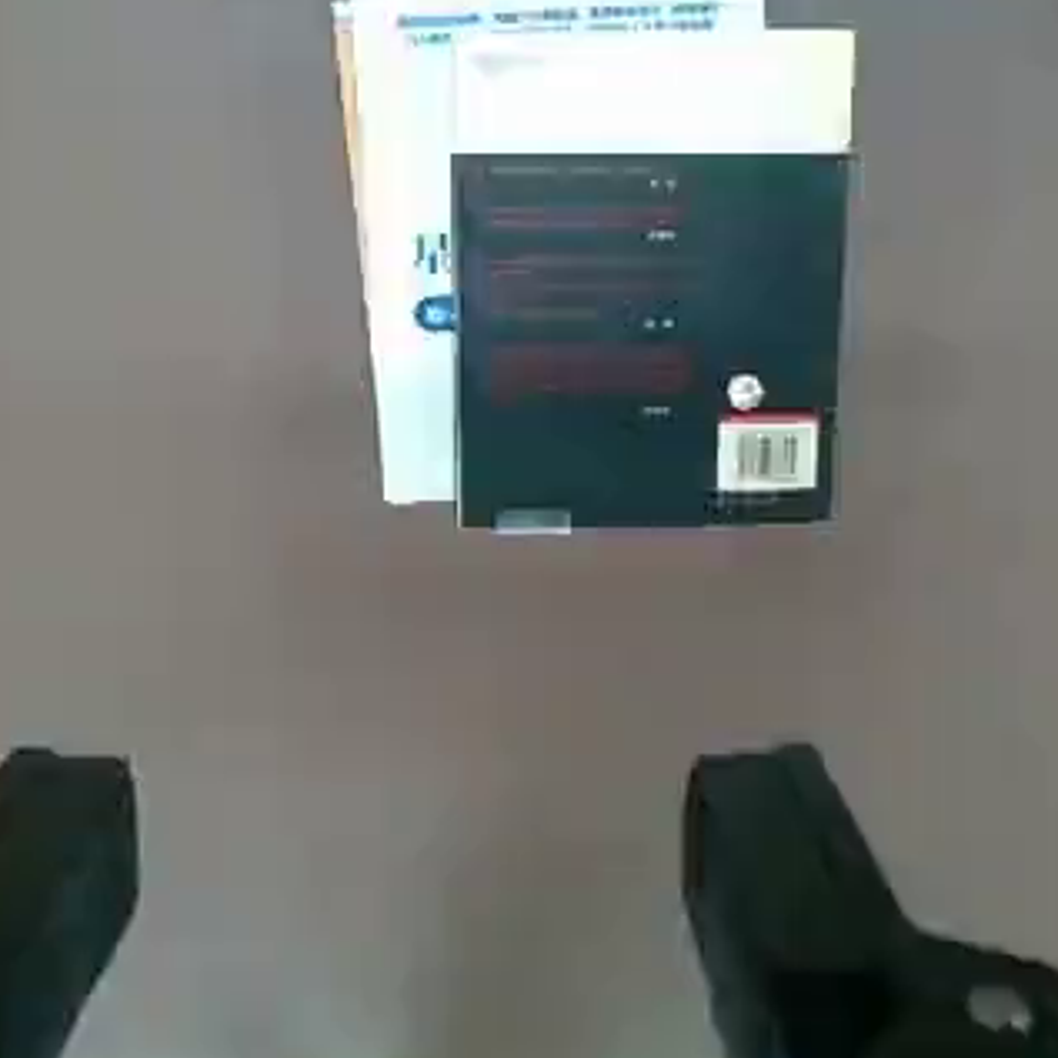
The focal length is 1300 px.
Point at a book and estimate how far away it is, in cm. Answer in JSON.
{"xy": [649, 185], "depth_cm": 52.6}
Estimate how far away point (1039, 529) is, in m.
0.618
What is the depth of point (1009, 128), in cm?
58.3
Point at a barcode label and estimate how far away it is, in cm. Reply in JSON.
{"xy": [769, 455], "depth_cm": 55.0}
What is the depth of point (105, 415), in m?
0.606
